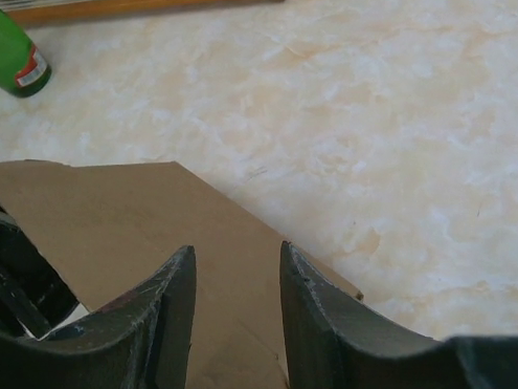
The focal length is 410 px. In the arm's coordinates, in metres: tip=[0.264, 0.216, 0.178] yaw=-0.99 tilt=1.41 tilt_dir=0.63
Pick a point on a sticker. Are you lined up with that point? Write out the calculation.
Sticker: pixel (36, 67)
Spot straight below the gripper: (307, 340)
Gap right in the image ≈ -0.290 m
Gap up in the image ≈ 0.313 m
Image right, in the arm's axes = (cos(yaw), sin(yaw)) = (cos(-0.99), sin(-0.99)) = (0.549, -0.836)
Image up, in the arm's axes = (-sin(yaw), cos(yaw)) = (0.836, 0.549)
Move = gap right × image right + gap up × image up = -0.290 × (0.549, -0.836) + 0.313 × (0.836, 0.549) = (0.102, 0.414) m
Target = tip + move = (0.264, 0.216) + (0.102, 0.414) = (0.366, 0.630) m
Distance to move = √(0.102² + 0.414²) = 0.426 m
Lined up (within 0.02 m)? 0.426 ≥ 0.02, so no
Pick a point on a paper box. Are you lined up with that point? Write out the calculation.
Paper box: pixel (125, 204)
Spot straight below the gripper: (307, 340)
Gap right in the image ≈ -0.083 m
Gap up in the image ≈ 0.058 m
Image right, in the arm's axes = (cos(yaw), sin(yaw)) = (cos(-0.99), sin(-0.99)) = (0.549, -0.836)
Image up, in the arm's axes = (-sin(yaw), cos(yaw)) = (0.836, 0.549)
Move = gap right × image right + gap up × image up = -0.083 × (0.549, -0.836) + 0.058 × (0.836, 0.549) = (0.003, 0.101) m
Target = tip + move = (0.264, 0.216) + (0.003, 0.101) = (0.267, 0.317) m
Distance to move = √(0.003² + 0.101²) = 0.101 m
Lined up (within 0.02 m)? 0.101 ≥ 0.02, so no
